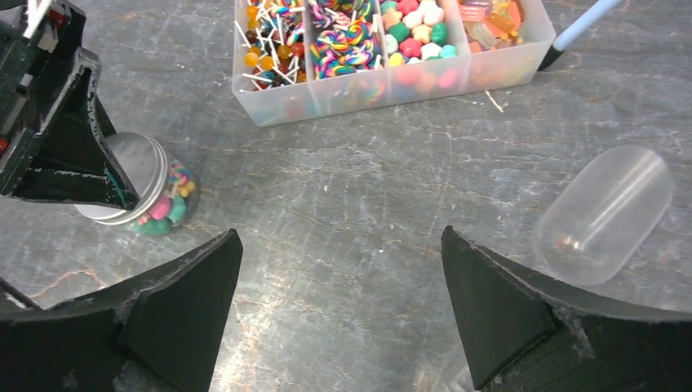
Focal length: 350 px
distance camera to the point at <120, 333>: 6.9 cm
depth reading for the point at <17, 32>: 19.3 cm
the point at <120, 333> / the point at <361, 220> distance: 26.1 cm
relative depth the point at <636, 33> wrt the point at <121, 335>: 28.2 cm
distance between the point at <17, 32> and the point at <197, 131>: 19.3 cm
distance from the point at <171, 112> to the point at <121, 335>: 38.4 cm
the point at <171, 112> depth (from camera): 39.9 cm
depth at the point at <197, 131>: 38.4 cm
